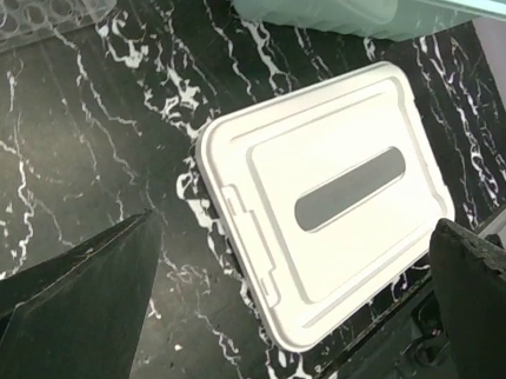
Operator: If you cut the photo in half but wanted to keep the white rectangular lid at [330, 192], which half would you throw away, left or right?
Robot: left
Operator: Is the claim 'the white rectangular lid is not on the right side of the photo' correct?
Robot: no
